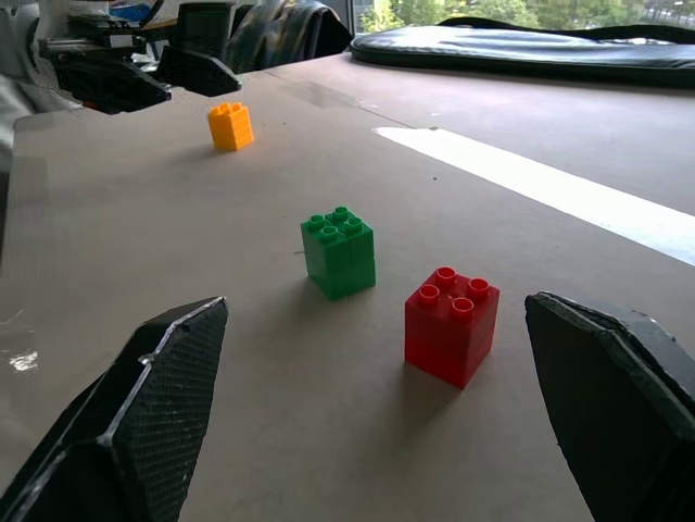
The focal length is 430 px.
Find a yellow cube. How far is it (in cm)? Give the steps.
Location: (229, 125)
Edge pixels: (226, 103), (235, 150)
Span in pixels = sqrt((235 - 226)**2 + (150 - 103)**2) = 48 px
True span ~ 4.9 cm
Depth = focal length * true span / span in pixels = 430 * 4.9 / 48 = 43.9 cm
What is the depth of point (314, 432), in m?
0.174
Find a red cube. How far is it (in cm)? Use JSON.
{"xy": [451, 324], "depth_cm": 17.4}
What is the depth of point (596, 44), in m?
0.570
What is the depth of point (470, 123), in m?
0.450
